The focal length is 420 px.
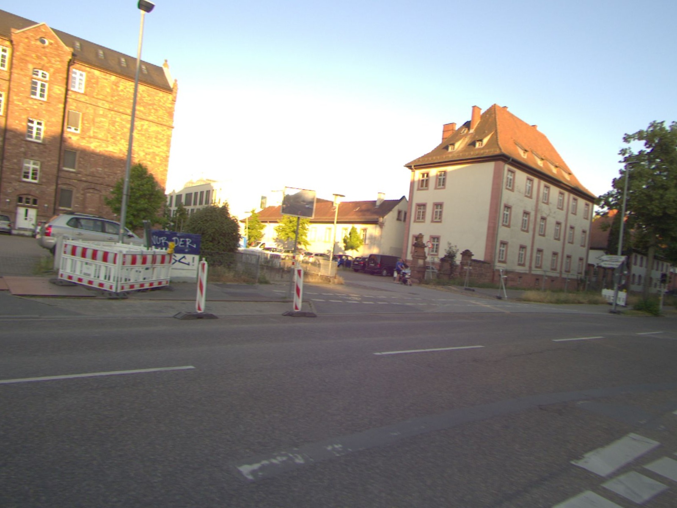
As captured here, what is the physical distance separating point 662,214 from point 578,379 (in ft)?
82.1

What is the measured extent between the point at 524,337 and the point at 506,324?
8.65 ft

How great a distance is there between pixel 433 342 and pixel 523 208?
119ft

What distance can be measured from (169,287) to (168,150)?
4140 centimetres

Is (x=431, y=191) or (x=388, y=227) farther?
(x=388, y=227)

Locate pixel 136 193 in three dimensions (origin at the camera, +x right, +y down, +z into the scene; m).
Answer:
(-18.59, -5.39, 39.52)

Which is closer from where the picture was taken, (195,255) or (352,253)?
(195,255)

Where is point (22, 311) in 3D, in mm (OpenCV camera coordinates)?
(-5760, 1018, 7826)

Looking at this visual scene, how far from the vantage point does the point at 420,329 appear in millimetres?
10355

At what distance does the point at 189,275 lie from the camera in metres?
14.5

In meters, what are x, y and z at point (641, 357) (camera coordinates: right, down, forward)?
(7.00, 2.31, 9.33)

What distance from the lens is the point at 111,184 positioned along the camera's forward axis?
1804 inches

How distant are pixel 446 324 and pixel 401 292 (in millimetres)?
10209

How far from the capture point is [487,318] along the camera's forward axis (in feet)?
46.7

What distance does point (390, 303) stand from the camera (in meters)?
15.8

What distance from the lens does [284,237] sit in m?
53.7

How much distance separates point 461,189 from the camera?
133ft

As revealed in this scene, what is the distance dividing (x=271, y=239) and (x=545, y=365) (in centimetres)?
6361

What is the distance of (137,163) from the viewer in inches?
1861

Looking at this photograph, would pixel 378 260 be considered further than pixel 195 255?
Yes

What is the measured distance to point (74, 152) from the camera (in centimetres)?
4389

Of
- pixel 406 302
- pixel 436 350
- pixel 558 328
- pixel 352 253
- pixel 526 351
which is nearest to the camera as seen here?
pixel 436 350

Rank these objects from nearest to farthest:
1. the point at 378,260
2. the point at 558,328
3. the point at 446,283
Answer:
the point at 558,328, the point at 446,283, the point at 378,260
